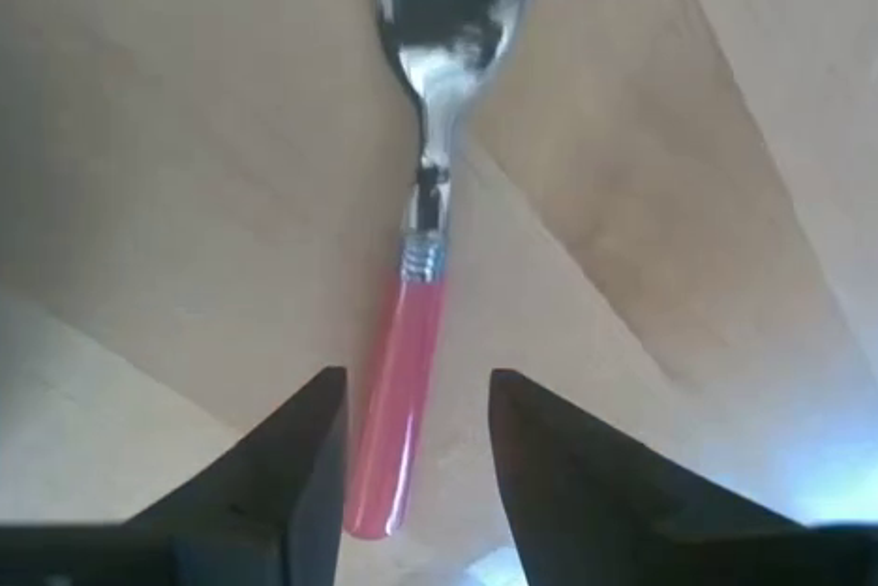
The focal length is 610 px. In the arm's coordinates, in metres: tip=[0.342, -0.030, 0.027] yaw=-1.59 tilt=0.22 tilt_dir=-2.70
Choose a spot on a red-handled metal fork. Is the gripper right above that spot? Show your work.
Red-handled metal fork: at (413, 262)
Where the gripper would land: (402, 299)
Error right in the picture ≈ 0.003 m
Error up in the picture ≈ 0.010 m
Picture right, in the arm's axes = (cos(yaw), sin(yaw)) = (cos(-1.59), sin(-1.59)) = (-0.019, -1.000)
Picture up, in the arm's axes = (-sin(yaw), cos(yaw)) = (1.000, -0.019)
Move = error right × picture right + error up × picture up = 0.003 × (-0.019, -1.000) + 0.010 × (1.000, -0.019) = (0.010, -0.003) m
Goal = tip + move = (0.342, -0.030) + (0.010, -0.003) = (0.352, -0.033) m
Length of the move = √(0.010² + (-0.003)²) = 0.010 m
Lined up (within 0.02 m)? 0.010 < 0.02, so yes
